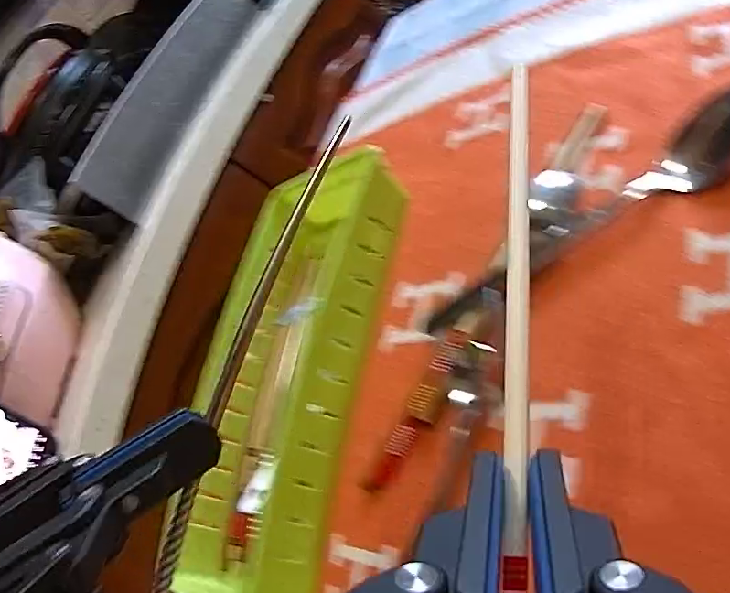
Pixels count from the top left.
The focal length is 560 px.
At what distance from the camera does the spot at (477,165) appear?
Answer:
13.5 inches
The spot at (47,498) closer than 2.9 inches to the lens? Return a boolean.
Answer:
false
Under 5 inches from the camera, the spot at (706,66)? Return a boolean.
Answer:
false
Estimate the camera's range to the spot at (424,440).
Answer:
10.6 inches
